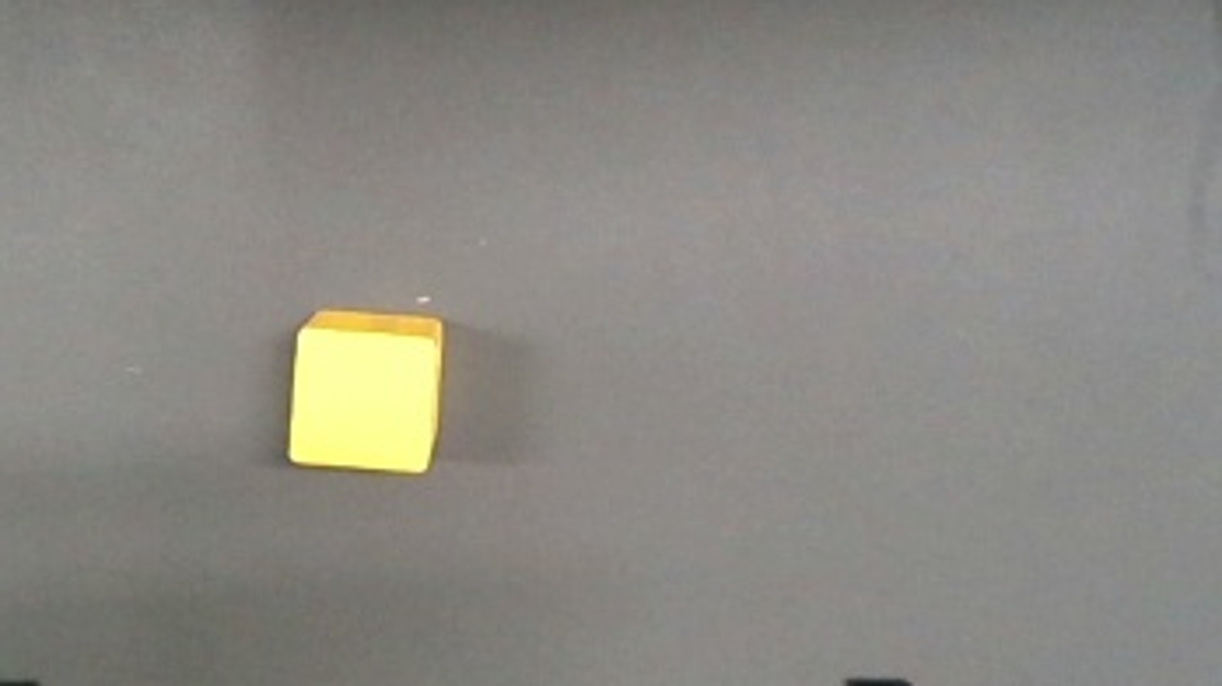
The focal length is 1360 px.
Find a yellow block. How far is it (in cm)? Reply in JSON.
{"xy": [369, 369], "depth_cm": 48.8}
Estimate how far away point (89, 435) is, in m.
0.54
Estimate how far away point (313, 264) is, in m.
0.54
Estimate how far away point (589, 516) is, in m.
0.54
